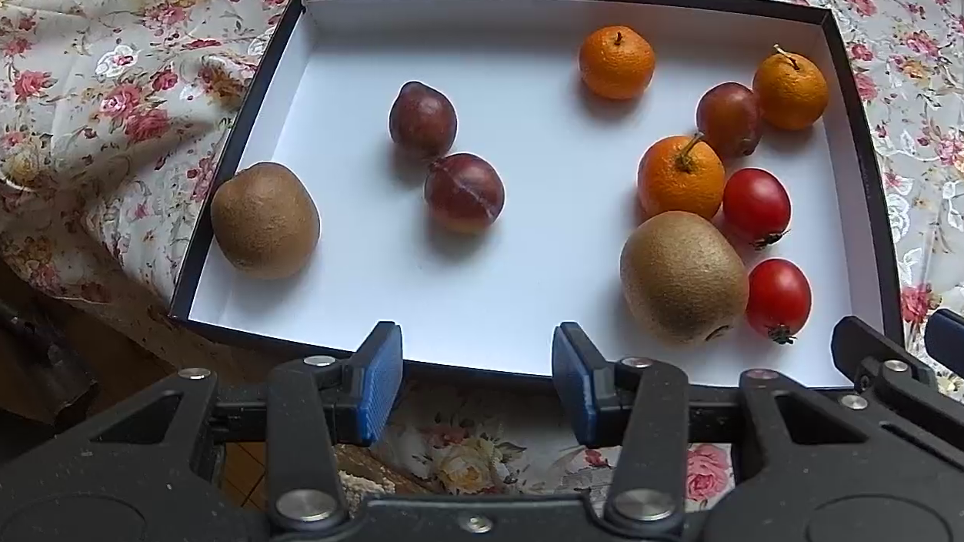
### Which vertical direction in the frame gets the kiwi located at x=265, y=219 over to the shallow box located at x=482, y=302?
down

### Does the red fruit located at x=465, y=195 have a width below 2.4 cm?
No

### Going by the picture alone, is the kiwi up or down from the reddish fruit located at x=778, y=306? One word.
up

### Pretend the robot grabs the red fruit located at x=465, y=195 and brings it to the kiwi. Does the gripper carry it left or right in the frame?
left

### The reddish fruit located at x=778, y=306 is the destination. Which way should the red fruit located at x=465, y=195 be pushed: left or right?
right

### With the shallow box located at x=482, y=302 as the goal, is the required motion of the reddish fruit located at x=778, y=306 to the left or to the right in the image?
left

### With respect to the picture, does the red fruit located at x=465, y=195 head down or up to reach the reddish fruit located at x=778, y=306?
down

